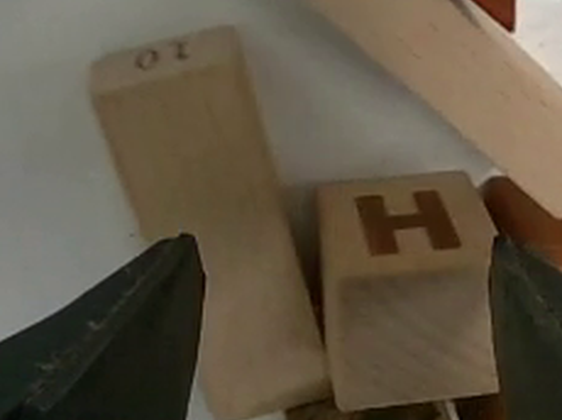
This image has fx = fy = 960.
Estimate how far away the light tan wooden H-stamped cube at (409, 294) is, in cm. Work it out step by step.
Real size ≈ 4.0 cm
Opposite edges: (404, 178), (415, 402)
Size in pixels = sqrt((415 - 404)^2 + (402 - 178)^2) = 224 px
Distance = focal length * real size / size in pixels = 960 * 4.0 / 224 = 17.1 cm
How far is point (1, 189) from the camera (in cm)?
16.5
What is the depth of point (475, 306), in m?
0.16
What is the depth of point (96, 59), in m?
0.16
